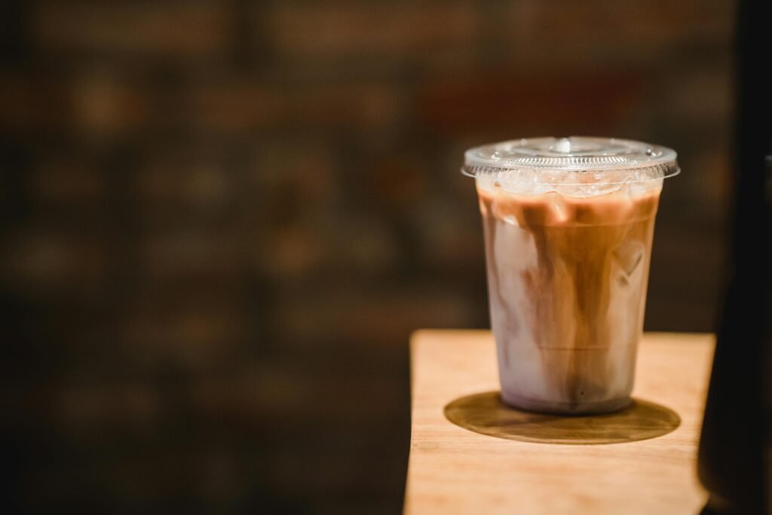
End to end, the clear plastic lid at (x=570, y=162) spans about 98 mm.
